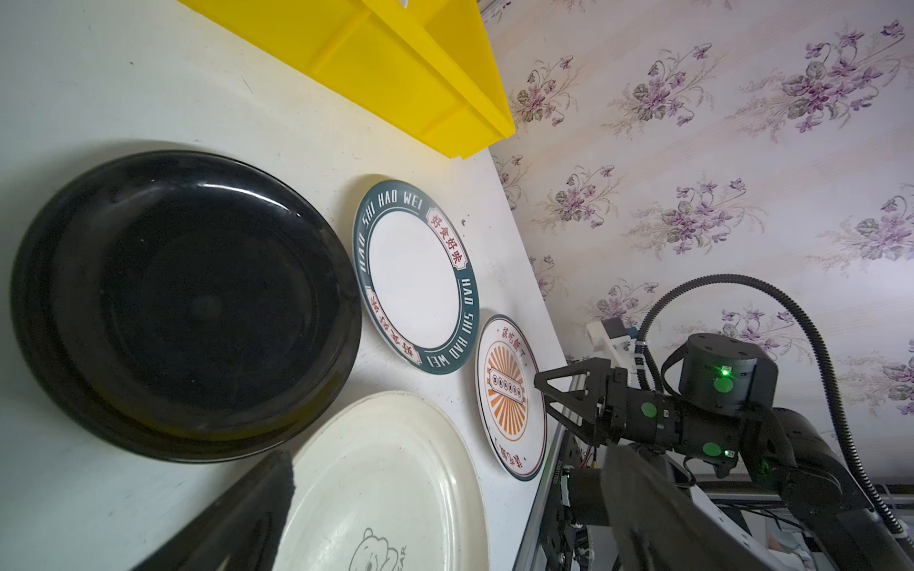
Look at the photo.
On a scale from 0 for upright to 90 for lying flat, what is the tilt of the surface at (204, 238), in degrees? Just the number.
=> 85
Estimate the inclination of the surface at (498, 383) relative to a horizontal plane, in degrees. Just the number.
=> 1
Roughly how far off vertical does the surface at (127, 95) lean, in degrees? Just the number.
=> 90
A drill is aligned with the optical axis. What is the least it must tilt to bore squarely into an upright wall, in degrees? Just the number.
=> 30
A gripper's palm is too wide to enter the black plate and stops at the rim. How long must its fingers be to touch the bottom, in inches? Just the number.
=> 0.5
